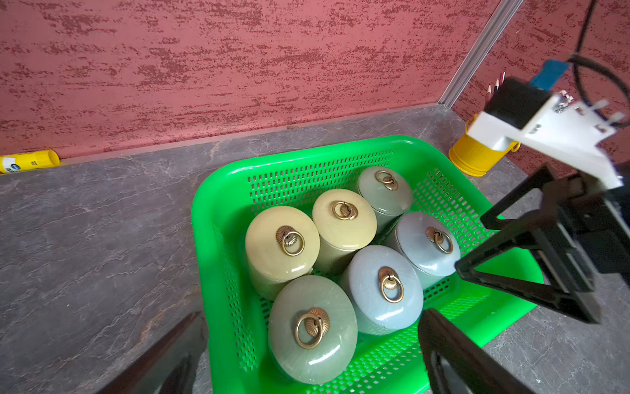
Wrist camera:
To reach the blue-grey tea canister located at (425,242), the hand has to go right.
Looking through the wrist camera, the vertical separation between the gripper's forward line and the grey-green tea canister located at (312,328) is 89 millimeters down.
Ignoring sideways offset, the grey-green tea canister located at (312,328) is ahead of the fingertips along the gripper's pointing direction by 56 millimeters.
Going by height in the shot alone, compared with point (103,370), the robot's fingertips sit higher.
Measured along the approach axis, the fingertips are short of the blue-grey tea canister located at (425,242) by 151 millimeters.
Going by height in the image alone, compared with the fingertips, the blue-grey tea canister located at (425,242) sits higher.
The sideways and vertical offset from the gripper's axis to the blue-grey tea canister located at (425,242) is 136 millimeters right and 79 millimeters down.
